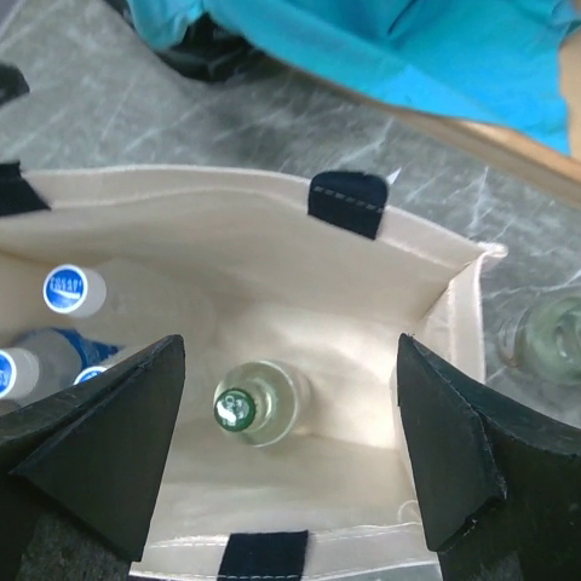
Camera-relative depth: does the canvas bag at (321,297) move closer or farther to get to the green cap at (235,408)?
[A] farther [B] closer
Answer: [B]
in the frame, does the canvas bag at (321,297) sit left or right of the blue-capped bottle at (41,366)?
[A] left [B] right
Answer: [B]
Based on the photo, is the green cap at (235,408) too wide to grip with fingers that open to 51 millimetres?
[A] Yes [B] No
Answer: [B]
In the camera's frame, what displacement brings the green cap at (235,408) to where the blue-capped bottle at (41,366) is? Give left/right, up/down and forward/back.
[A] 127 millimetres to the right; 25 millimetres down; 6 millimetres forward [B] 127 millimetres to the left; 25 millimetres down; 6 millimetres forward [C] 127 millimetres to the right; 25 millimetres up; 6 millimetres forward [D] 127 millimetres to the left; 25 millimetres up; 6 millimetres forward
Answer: [D]
